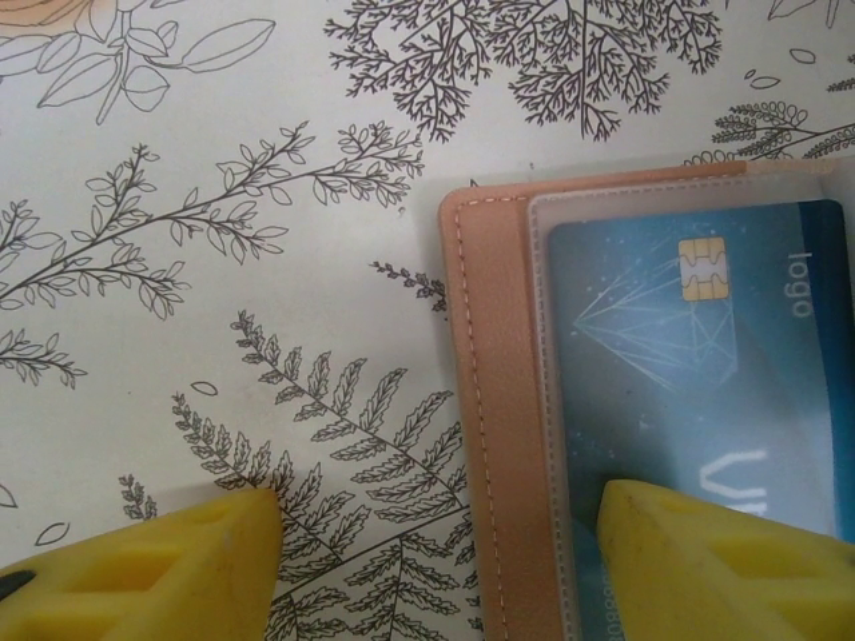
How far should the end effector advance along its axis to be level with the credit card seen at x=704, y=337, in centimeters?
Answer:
Roughly 1.2 cm.
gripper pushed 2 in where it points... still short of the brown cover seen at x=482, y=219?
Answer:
no
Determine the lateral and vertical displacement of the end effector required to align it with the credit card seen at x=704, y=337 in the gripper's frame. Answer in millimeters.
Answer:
The gripper should go 46 mm right and 29 mm up.
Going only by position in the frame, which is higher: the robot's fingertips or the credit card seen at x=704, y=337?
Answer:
The credit card seen at x=704, y=337 is higher in the frame.
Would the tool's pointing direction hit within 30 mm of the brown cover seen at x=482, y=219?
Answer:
no
